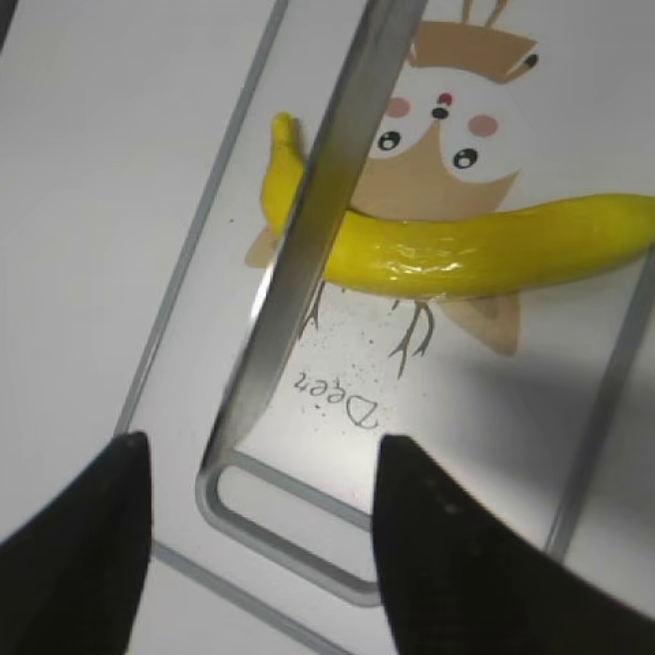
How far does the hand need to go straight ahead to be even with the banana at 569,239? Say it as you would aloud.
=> seventeen centimetres
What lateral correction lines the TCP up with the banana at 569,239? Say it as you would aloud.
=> right by thirteen centimetres
